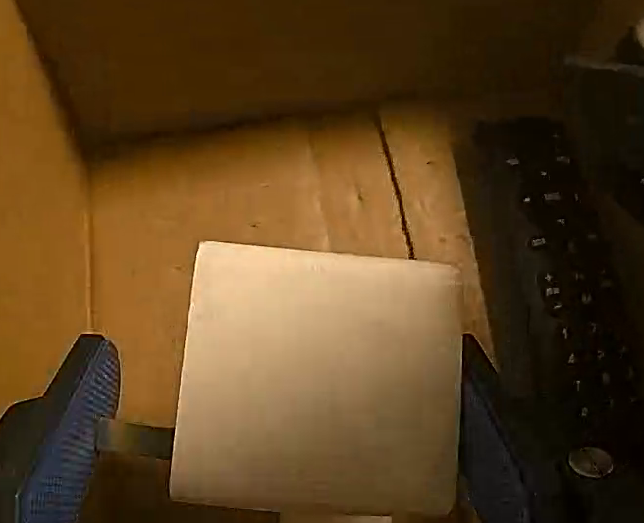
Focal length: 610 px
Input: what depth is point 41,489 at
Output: 7.3 centimetres
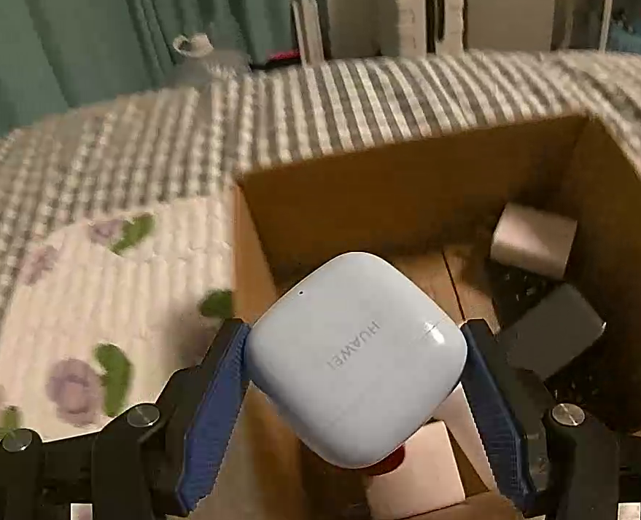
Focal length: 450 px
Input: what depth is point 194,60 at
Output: 132.8 centimetres
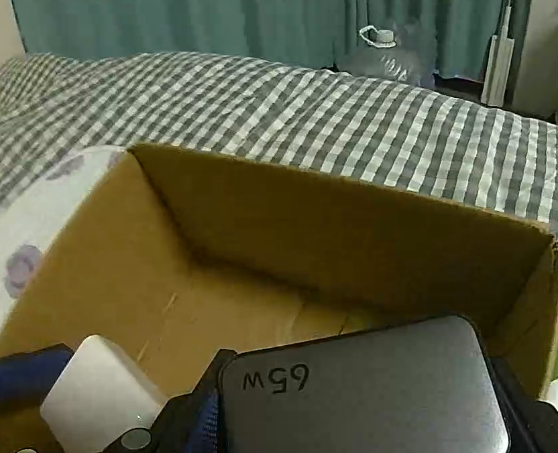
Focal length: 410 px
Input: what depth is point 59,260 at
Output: 19.3 centimetres
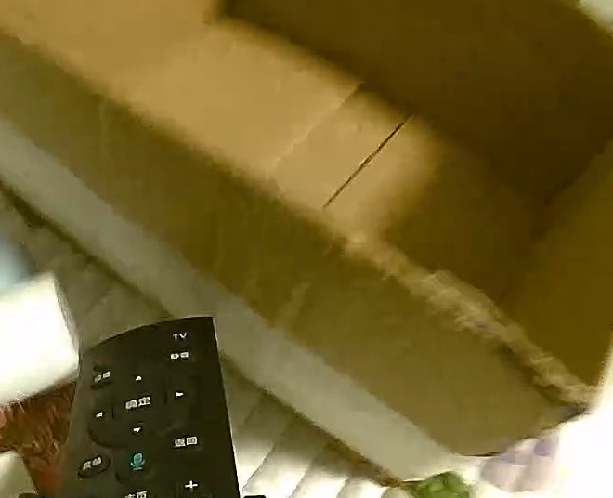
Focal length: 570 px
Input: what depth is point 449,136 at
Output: 29.9 centimetres
